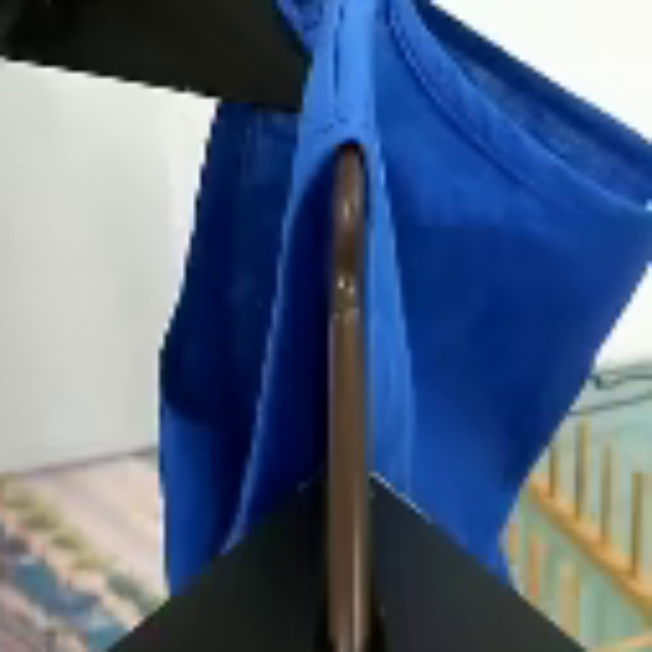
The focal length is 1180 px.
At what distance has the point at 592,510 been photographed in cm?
105.6

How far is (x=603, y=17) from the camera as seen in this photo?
1243mm

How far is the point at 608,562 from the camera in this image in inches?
38.37

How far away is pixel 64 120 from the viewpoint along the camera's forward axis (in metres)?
1.107

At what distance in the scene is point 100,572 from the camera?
99.1 cm

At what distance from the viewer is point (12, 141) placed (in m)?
1.101

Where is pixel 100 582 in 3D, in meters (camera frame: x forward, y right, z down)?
(0.977, -0.188, 0.214)

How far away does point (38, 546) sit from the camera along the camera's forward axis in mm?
1033

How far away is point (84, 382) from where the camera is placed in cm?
119.0

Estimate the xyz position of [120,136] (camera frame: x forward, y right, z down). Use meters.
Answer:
(1.125, -0.194, -0.179)

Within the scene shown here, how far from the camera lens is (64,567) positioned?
39.35 inches

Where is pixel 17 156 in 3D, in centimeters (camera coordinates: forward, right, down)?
(110.7, -28.6, -15.7)
